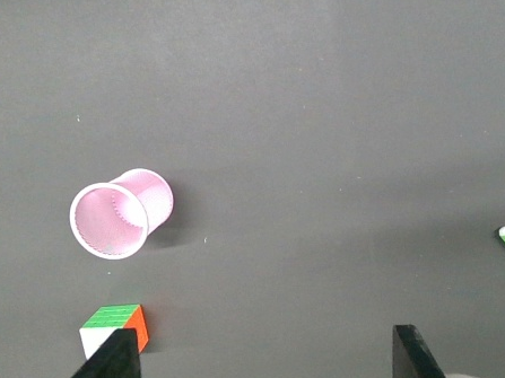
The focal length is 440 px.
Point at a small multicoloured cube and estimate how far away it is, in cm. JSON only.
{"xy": [112, 317], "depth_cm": 59.3}
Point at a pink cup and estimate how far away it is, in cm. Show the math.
Location: (114, 216)
Edge pixels: (73, 234), (172, 197)
Size in the image = sqrt((172 - 73)**2 + (234 - 197)**2) = 106 px
Real size ~ 12.4 cm
Distance from the camera = focal length * real size / size in the image = 440 * 12.4 / 106 = 51.5 cm
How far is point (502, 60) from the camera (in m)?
0.507
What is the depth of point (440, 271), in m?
0.575
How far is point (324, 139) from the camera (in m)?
0.544
